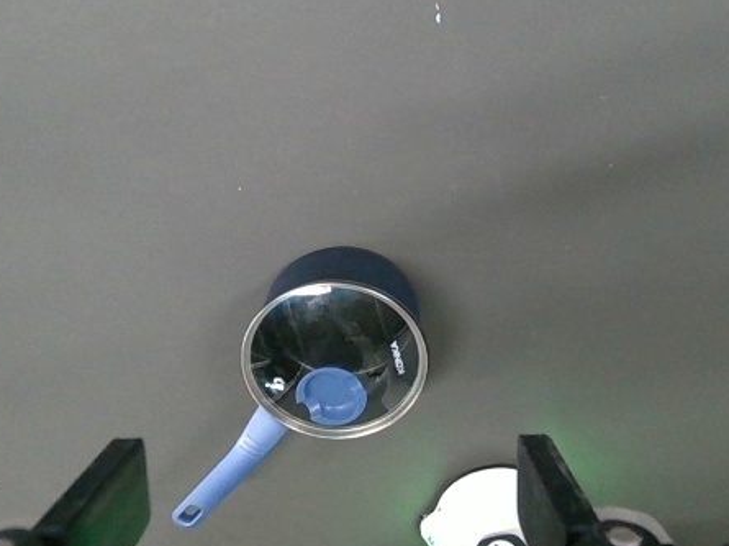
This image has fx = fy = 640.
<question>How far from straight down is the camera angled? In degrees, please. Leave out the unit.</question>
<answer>27</answer>
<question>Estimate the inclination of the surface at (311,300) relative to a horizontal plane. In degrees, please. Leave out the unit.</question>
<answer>16</answer>
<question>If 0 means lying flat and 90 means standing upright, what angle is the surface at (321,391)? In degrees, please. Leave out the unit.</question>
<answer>5</answer>
